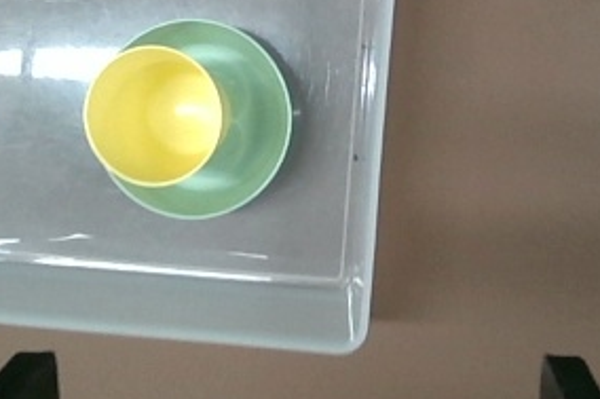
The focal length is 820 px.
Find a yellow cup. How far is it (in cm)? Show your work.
Location: (155, 117)
Edge pixels: (105, 166), (203, 67)
Span in the image = sqrt((203 - 105)^2 + (166 - 67)^2) = 139 px
Actual span: about 7.8 cm
Depth = focal length * actual span / span in the image = 820 * 7.8 / 139 = 46.0 cm
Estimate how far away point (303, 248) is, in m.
0.535
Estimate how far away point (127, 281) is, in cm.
51.7
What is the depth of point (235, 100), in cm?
48.0
